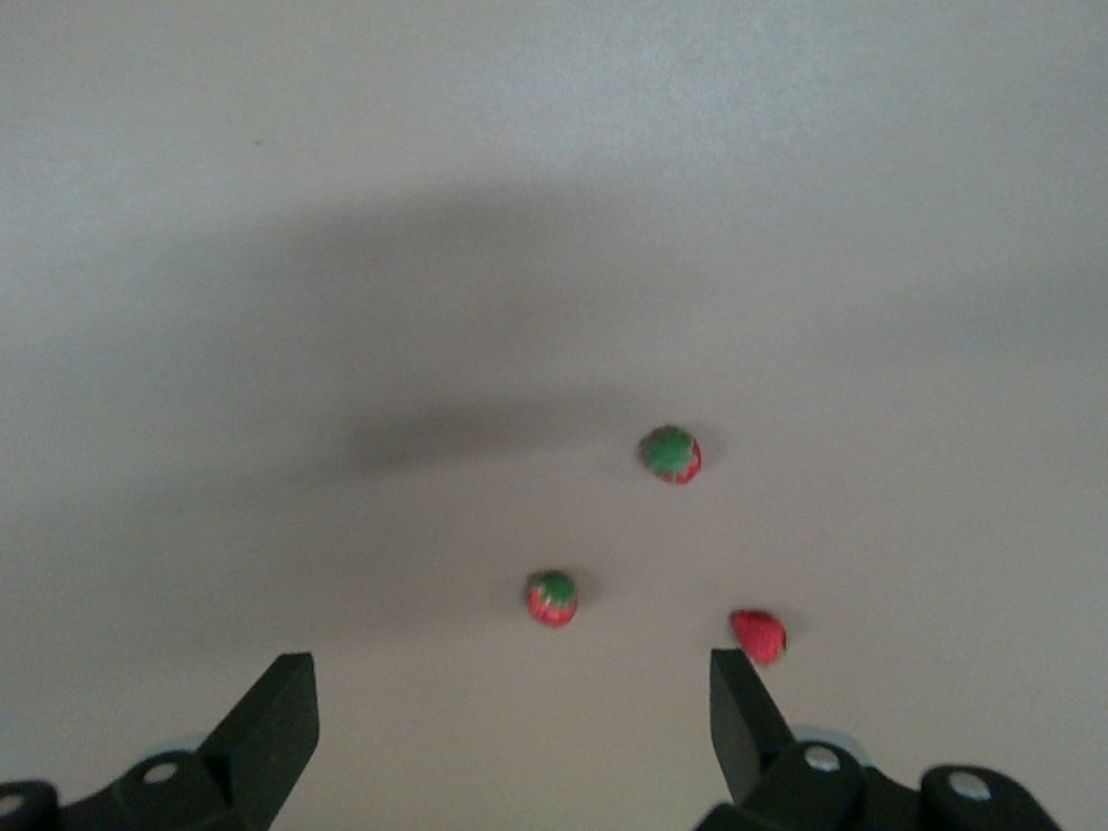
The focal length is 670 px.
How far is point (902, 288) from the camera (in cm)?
36.4
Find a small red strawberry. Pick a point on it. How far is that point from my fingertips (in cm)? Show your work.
Where the fingertips would meet: pixel (514, 662), depth ≈ 16.4 cm
Small red strawberry: pixel (759, 632), depth ≈ 43.3 cm
Ahead = object depth - fingertip depth = 43.3 - 16.4 = 26.9 cm
Right of the fingertips ≈ 14.1 cm
Down from the fingertips ≈ 7.9 cm
Total distance = √(ahead² + right² + down²) = √(26.9² + 14.1² + 7.9²) = 31.4 cm
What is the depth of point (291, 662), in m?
0.141
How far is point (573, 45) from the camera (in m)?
0.320
